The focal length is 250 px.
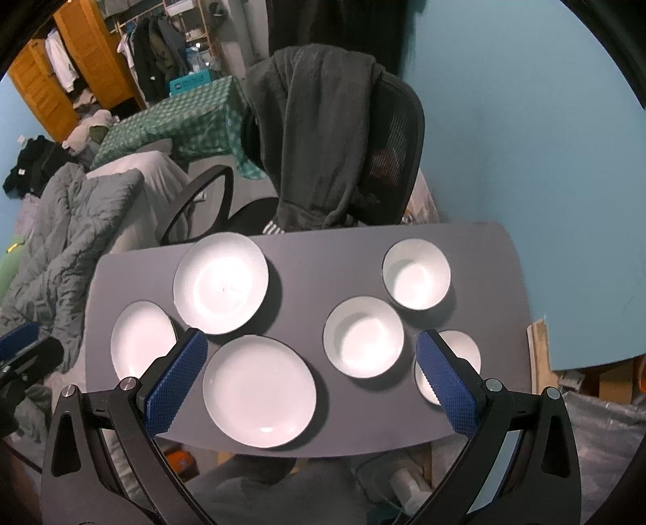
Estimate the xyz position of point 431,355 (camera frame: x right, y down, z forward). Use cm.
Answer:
(4.5, 3.6, 8.6)

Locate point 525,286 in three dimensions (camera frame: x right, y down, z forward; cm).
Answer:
(35.3, 3.8, 30.8)

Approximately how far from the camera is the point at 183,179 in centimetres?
107.3

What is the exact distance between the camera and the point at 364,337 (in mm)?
304

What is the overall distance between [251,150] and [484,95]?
1.980 ft

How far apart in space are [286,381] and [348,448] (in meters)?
0.122

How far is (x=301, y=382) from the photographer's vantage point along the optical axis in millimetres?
281

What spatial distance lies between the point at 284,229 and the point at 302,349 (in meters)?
0.357

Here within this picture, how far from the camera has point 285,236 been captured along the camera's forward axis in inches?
15.66

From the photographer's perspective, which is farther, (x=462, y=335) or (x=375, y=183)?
(x=375, y=183)

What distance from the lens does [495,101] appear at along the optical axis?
0.379 m

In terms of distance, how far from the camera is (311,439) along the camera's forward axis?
0.854 ft

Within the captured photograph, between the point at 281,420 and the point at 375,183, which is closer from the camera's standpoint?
the point at 281,420

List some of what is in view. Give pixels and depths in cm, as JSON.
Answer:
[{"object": "bowl", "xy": [464, 349], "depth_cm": 26.8}, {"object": "chair", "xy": [398, 153], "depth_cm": 36.1}, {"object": "garment", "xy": [318, 133], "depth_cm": 39.6}]

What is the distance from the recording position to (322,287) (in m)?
0.332

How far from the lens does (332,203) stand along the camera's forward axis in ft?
1.650

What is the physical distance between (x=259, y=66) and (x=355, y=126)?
0.238 m

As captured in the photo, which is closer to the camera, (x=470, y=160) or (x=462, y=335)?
(x=462, y=335)
